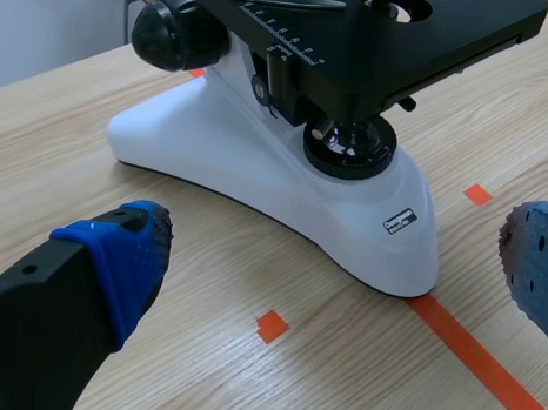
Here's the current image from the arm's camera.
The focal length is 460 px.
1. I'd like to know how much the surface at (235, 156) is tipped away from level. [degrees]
~36 deg
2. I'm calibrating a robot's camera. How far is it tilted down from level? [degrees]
~50 deg
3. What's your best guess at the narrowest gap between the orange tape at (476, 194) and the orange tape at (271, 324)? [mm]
~197 millimetres
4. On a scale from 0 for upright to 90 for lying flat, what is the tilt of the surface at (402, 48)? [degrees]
~88 deg
